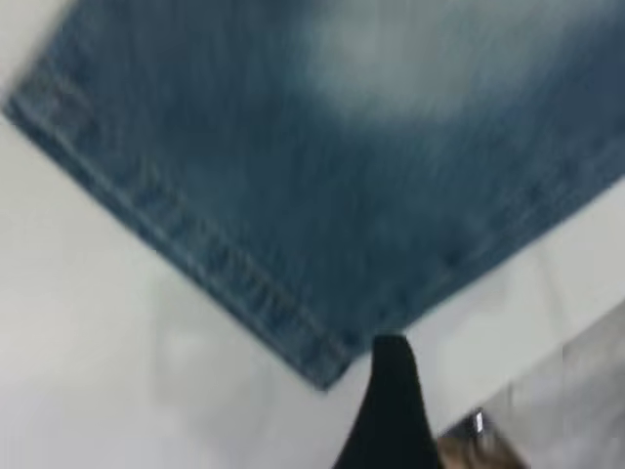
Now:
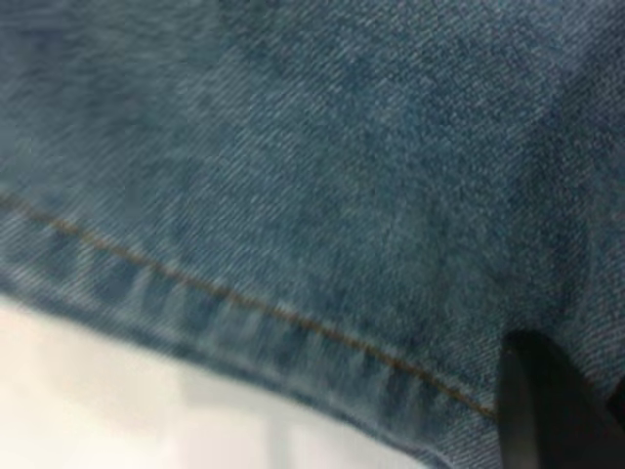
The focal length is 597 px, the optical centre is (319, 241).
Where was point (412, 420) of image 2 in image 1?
[338, 367]
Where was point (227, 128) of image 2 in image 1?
[296, 206]
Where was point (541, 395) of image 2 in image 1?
on the gripper
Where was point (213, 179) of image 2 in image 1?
[282, 226]
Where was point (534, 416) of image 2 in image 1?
on the gripper
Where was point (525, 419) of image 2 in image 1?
on the gripper
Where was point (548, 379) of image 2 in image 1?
on the gripper
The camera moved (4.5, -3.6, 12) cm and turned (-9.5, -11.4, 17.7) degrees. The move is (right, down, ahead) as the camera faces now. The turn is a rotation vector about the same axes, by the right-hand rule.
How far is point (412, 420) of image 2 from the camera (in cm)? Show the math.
Match in image 1: (338, 367)
Lens distortion: small
With the camera's turn undone = (338, 367) rotated by (9.5, 11.4, -17.7) degrees = (479, 240)
Parallax in y = 240 - 420 = -180 px
Pixels from centre = 240 - 241 = -1 px
Depth = (focal length * move down - pixels from centre * move ahead) / parallax = (597 * (-3.6) - (-1) * 12) / (-180) = (-2149.2 - (-12)) / (-180) = -2137.2 / (-180) = 11.9 cm
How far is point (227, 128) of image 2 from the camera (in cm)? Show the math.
Match in image 1: (296, 206)
Lens distortion: small
With the camera's turn undone = (296, 206) rotated by (9.5, 11.4, -17.7) degrees = (389, 96)
Parallax in x = 389 - 227 = 162 px
Pixels from centre = 389 - 319 = 70 px
Depth = (focal length * move right - pixels from centre * move ahead) / parallax = (597 * 4.5 - 70 * 12) / 162 = (2686.5 - 840) / 162 = 1846.5 / 162 = 11.4 cm
